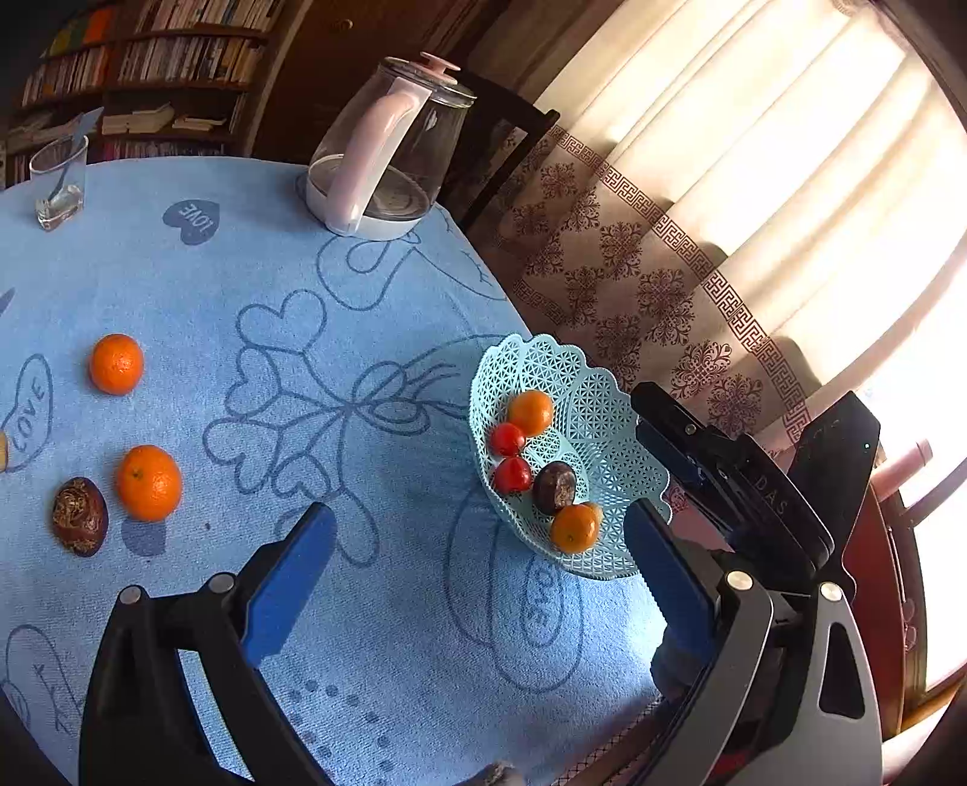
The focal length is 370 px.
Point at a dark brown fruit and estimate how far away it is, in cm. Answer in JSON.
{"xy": [555, 484], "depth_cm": 27.0}
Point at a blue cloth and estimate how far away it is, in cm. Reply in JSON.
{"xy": [313, 361], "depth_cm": 24.6}
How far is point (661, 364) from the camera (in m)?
0.672
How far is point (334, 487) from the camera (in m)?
0.209
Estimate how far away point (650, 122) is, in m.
0.629
